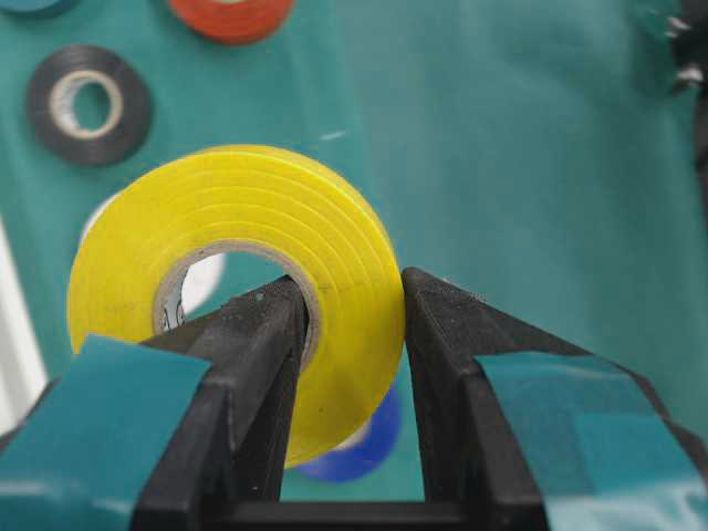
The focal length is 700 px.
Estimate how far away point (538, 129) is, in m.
0.43
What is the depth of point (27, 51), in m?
0.41
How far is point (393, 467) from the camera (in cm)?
42.2
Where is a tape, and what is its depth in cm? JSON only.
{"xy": [74, 66], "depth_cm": 39.4}
